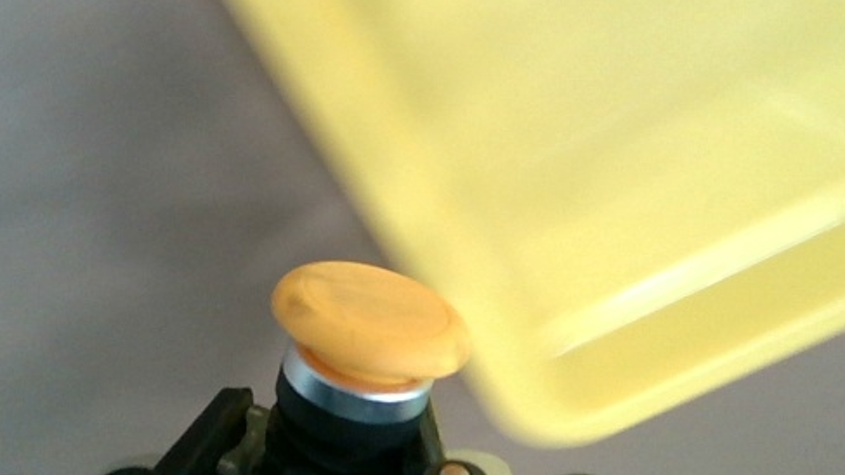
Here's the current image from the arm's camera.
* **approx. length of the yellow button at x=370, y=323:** 0.04 metres
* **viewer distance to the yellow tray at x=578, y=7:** 0.22 metres
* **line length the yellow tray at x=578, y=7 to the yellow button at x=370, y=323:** 0.15 metres
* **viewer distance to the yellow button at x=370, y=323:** 0.12 metres
